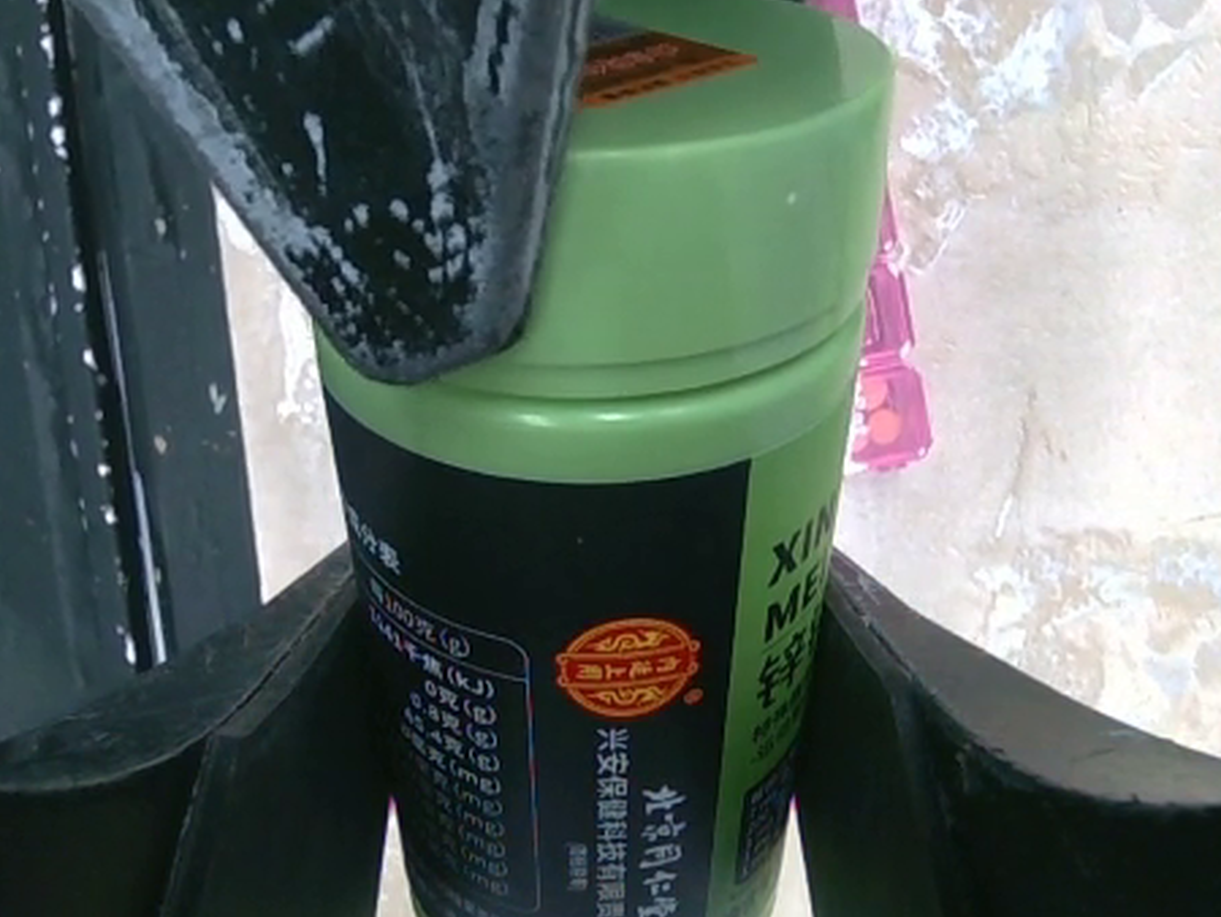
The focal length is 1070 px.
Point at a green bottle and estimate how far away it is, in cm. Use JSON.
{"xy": [592, 516], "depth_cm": 8.3}
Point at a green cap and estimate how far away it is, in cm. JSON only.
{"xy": [712, 226], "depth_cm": 7.1}
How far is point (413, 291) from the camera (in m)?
0.065
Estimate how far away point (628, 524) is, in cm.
8.3
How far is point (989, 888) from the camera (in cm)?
7.1
